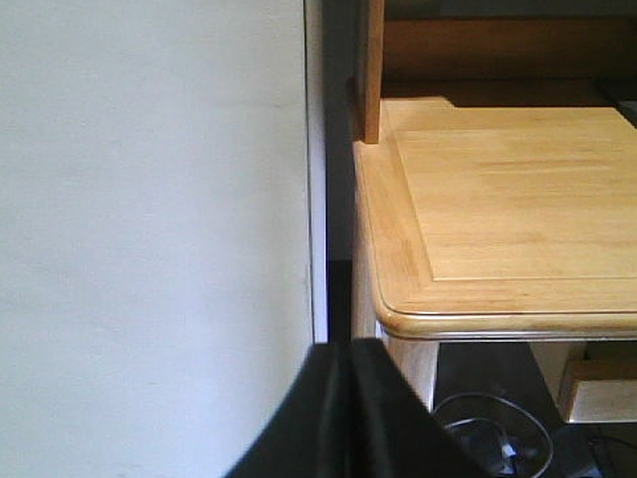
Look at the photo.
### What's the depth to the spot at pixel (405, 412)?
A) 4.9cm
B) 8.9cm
B

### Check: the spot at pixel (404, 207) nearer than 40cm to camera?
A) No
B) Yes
A

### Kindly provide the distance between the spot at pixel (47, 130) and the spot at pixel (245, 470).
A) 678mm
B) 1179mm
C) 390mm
A

